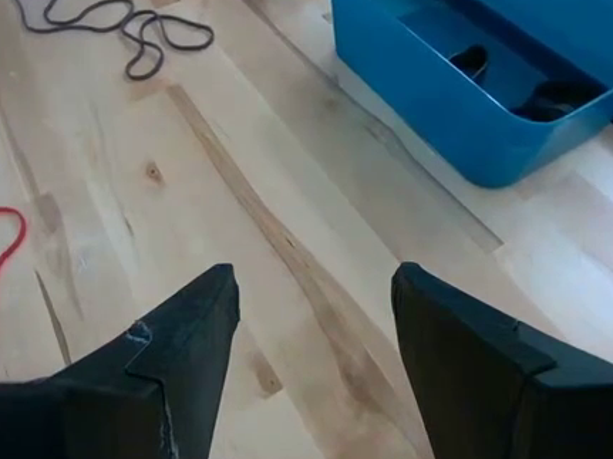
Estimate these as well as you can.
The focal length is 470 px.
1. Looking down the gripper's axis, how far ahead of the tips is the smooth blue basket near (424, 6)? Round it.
About 31 centimetres
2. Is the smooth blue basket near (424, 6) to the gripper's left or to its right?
Right
